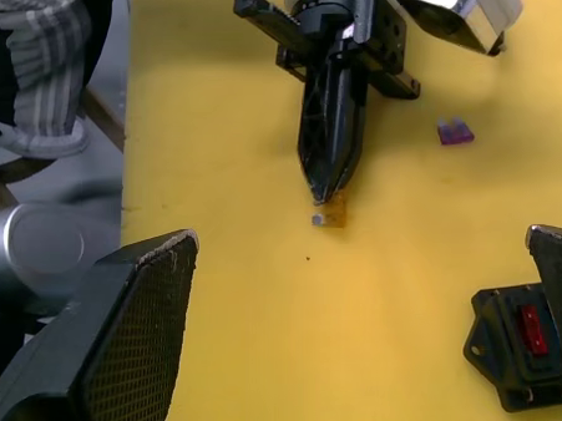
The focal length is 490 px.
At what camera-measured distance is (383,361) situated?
208 mm

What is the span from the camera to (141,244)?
0.292 ft

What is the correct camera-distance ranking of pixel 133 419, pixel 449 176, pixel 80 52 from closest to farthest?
pixel 133 419 → pixel 449 176 → pixel 80 52

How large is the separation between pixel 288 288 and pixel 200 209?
6.1 cm

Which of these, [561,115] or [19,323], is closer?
[561,115]

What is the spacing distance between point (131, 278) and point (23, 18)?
642mm

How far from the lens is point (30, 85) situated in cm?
75.0

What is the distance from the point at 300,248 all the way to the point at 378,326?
0.052 meters

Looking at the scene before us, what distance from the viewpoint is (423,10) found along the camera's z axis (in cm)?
21.5

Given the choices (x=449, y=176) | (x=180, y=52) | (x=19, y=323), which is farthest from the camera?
(x=19, y=323)

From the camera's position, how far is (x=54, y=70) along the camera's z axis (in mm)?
726

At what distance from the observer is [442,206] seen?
24.6 centimetres

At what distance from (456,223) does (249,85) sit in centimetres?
14.3

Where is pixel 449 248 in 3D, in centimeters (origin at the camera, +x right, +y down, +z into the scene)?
(8.2, 1.9, 23.4)

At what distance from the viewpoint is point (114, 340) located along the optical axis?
65 millimetres

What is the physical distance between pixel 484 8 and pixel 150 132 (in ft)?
0.594

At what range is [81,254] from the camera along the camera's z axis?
421 millimetres

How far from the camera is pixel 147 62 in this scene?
0.303 meters

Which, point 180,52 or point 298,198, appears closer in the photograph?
point 298,198

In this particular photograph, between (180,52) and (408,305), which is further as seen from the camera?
(180,52)

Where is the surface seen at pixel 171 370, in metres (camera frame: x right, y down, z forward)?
(-0.019, 0.028, 0.088)

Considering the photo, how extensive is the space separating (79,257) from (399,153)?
287 millimetres

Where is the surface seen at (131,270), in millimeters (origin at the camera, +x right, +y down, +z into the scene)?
(-22, 9, 75)
